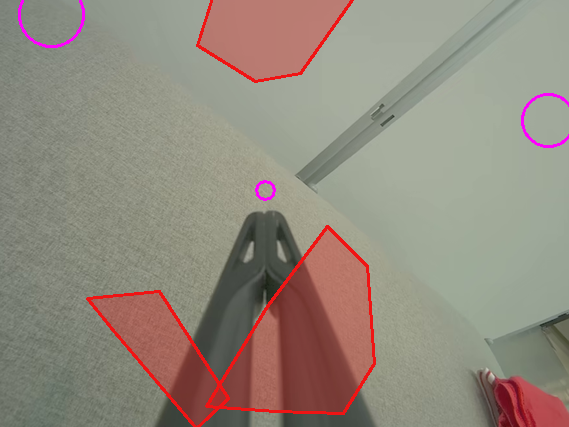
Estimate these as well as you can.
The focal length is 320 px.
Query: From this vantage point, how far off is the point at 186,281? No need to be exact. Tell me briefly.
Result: 23cm, roughly.
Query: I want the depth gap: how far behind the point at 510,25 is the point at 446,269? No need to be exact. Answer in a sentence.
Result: The point at 446,269 is farther by 41cm.
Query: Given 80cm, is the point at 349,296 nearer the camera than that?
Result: Yes.
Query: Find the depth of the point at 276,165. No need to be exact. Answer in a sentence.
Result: It's about 47cm away.
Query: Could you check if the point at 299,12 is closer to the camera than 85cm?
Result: Yes.
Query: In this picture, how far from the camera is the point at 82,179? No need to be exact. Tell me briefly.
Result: 22cm from the camera.
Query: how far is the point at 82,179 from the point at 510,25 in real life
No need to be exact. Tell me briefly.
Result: roughly 78cm
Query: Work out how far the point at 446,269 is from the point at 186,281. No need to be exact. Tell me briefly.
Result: About 99cm.
